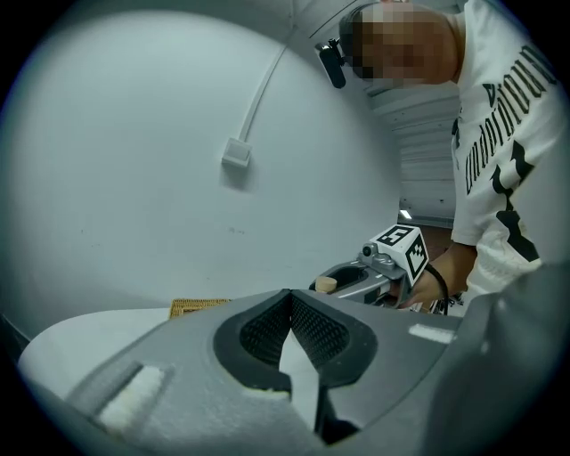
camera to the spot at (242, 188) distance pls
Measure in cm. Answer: 49.0
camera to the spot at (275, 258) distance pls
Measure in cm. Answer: 60.7
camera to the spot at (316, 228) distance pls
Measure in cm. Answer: 72.1
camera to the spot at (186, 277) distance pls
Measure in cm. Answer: 41.4
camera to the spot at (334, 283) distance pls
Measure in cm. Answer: 17.7
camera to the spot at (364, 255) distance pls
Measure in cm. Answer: 21.6
